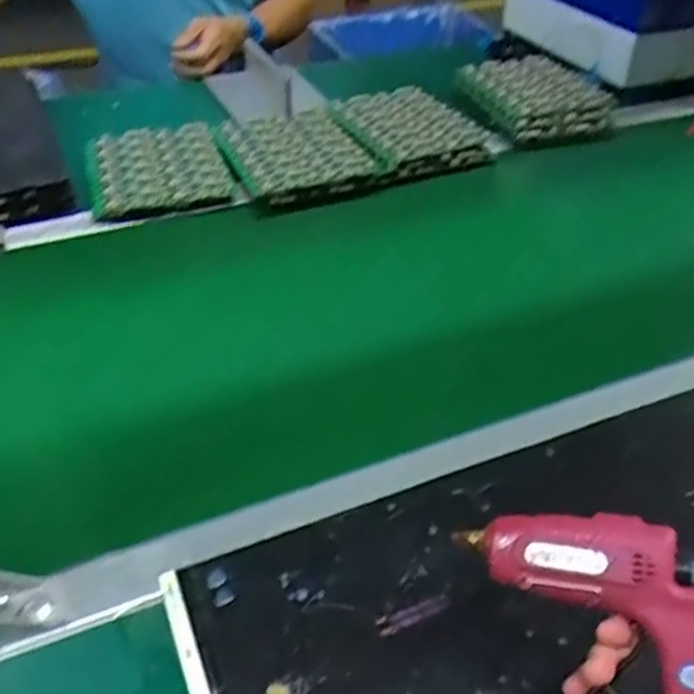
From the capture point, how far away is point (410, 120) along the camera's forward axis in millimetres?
936

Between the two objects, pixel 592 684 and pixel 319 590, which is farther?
pixel 319 590

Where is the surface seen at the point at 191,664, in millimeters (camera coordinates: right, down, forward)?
(-93, 189, 425)

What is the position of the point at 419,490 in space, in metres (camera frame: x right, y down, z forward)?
(0.052, 0.104, 0.517)

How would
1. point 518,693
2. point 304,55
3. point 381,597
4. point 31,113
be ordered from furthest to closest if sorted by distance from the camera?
1. point 304,55
2. point 31,113
3. point 381,597
4. point 518,693

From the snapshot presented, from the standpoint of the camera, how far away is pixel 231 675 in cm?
42.0

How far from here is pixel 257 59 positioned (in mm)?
1024

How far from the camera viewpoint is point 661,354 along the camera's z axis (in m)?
1.421

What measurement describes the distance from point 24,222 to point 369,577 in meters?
0.552

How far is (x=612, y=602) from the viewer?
1.206 ft

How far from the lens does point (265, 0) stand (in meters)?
1.282

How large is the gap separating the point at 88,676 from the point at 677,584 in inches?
13.28

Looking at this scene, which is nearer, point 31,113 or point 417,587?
point 417,587

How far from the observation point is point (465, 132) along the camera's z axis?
910 millimetres

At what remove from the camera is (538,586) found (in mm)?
382

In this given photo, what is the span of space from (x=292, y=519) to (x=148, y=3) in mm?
1063

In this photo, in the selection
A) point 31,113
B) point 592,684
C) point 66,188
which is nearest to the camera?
point 592,684

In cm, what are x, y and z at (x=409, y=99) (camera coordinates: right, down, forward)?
(8.5, -33.6, 97.4)

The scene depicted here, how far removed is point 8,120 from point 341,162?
434mm

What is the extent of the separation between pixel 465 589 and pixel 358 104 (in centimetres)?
70.4

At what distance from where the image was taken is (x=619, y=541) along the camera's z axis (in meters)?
0.370

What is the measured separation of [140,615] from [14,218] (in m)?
0.501

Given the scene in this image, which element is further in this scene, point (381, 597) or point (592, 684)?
point (381, 597)
